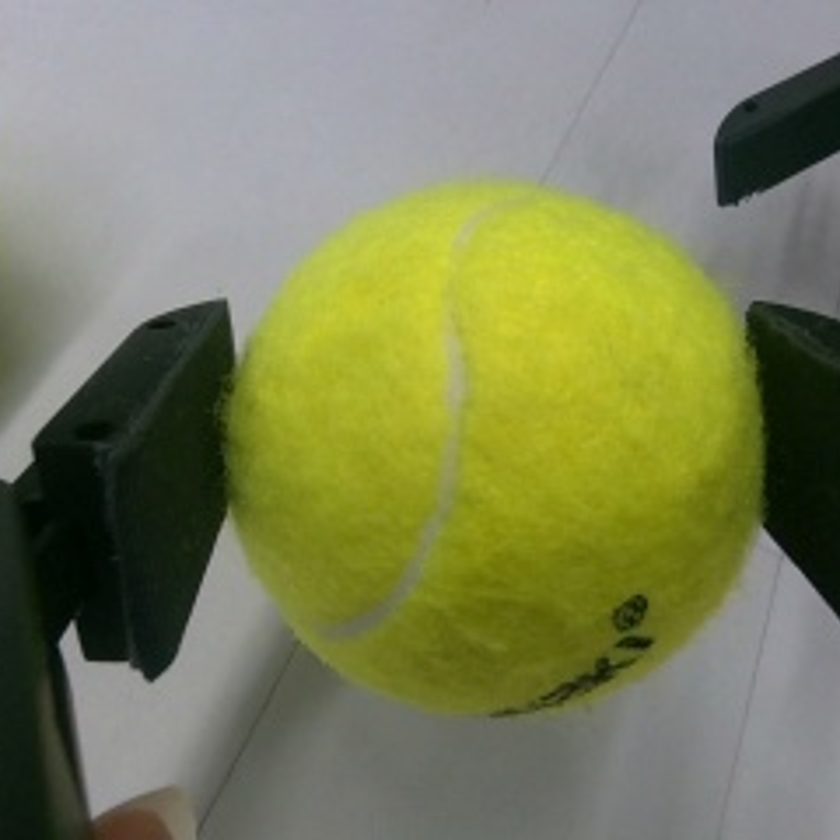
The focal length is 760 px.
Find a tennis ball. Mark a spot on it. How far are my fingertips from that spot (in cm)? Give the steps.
Where the fingertips would meet: at (470, 387), depth: about 10.8 cm
Tennis ball: at (491, 411), depth: about 7.7 cm
Forward = object depth - fingertip depth = 7.7 - 10.8 = -3.1 cm
Right of the fingertips: about 0.1 cm
Down from the fingertips: about 0.4 cm
Straight-line distance = sqrt(forward^2 + right^2 + down^2) = sqrt((-3.1)^2 + 0.1^2 + 0.4^2) = 3.1 cm
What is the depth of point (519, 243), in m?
0.084
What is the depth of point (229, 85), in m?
0.208
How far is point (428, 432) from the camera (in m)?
0.078
